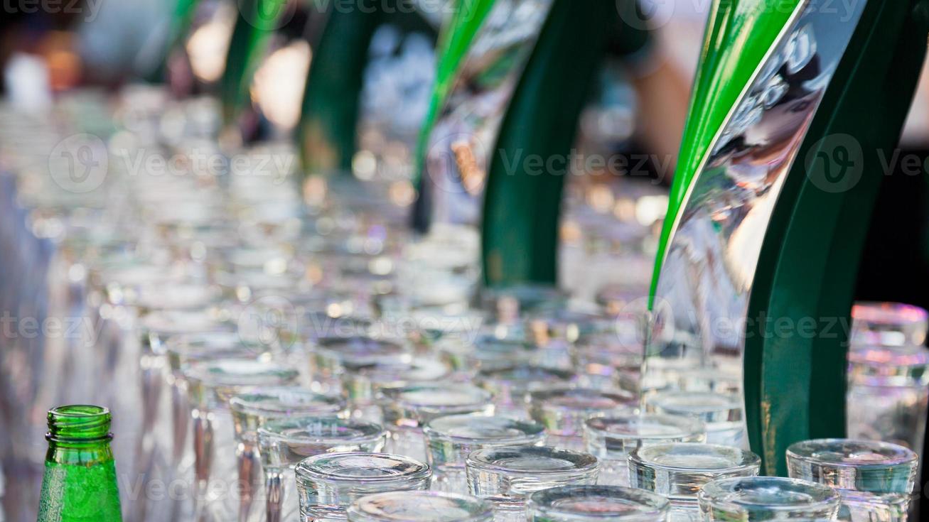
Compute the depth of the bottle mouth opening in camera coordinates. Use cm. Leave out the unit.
92.6

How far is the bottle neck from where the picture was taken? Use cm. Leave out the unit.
90.9

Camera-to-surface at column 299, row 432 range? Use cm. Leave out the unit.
93.3

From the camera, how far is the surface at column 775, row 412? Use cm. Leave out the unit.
103.0

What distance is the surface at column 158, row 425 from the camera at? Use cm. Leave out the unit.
121.0

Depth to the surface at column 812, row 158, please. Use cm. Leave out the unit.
100.4

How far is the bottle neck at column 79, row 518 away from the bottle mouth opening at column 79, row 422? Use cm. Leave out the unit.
4.3

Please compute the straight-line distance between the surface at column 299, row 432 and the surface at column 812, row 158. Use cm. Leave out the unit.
26.7

